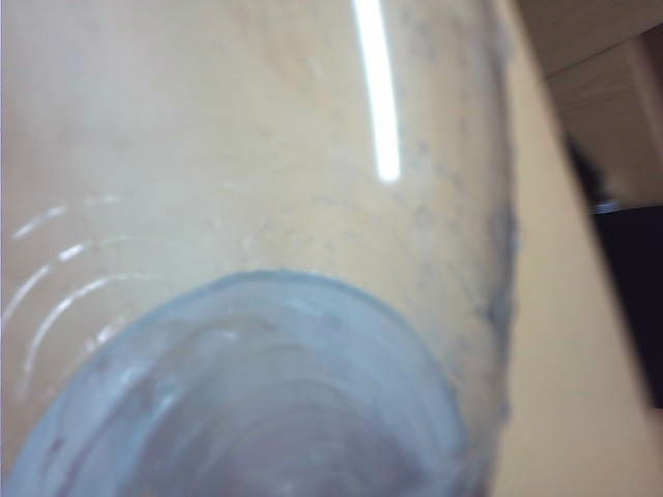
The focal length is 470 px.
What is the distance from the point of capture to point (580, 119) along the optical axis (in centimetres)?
118.4

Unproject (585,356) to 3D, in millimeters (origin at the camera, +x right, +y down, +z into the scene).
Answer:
(293, 129, 558)

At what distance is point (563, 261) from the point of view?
22.20 inches

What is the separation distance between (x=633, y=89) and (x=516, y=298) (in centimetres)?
92.1

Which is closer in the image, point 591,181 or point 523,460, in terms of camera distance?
point 523,460

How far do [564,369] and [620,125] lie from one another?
0.886m

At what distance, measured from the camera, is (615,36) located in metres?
1.067

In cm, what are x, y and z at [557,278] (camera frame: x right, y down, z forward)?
(25.2, 3.5, 54.1)

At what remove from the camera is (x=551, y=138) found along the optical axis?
61.8 centimetres

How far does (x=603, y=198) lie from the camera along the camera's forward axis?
4.031ft

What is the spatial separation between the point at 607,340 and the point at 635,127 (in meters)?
0.742

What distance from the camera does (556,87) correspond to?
117.6 cm

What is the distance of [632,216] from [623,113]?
256 millimetres

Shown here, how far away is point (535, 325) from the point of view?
47.5cm

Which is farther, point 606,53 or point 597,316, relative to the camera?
point 606,53

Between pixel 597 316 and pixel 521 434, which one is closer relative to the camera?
pixel 521 434

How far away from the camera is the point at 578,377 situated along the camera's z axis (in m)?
0.531

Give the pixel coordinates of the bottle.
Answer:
(259, 259)
